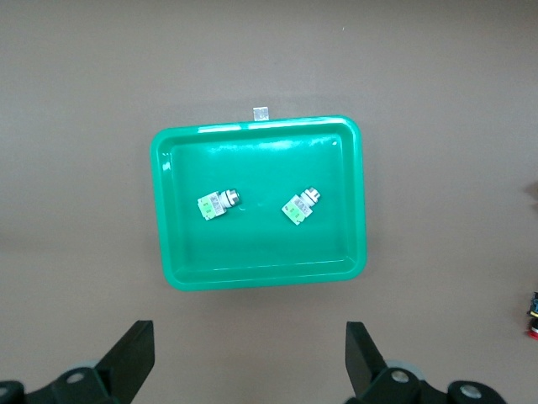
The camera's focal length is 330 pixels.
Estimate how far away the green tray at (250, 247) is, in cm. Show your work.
True size ≈ 33.1 cm
Opposite edges: (156, 211), (363, 196)
Apparent size = √((363 - 156)² + (211 - 196)²) = 208 px
Distance from the camera = focal length · true size / apparent size = 330 · 33.1 / 208 = 52.5 cm
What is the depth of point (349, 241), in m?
0.546
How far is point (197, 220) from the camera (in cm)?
55.0
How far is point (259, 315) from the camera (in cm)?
57.0
